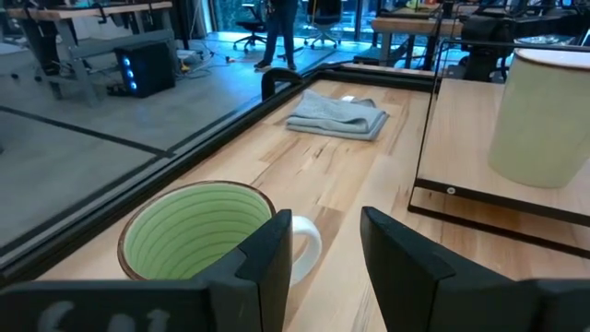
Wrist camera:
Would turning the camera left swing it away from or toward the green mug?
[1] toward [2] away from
[1]
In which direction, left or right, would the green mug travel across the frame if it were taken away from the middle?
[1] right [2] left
[2]
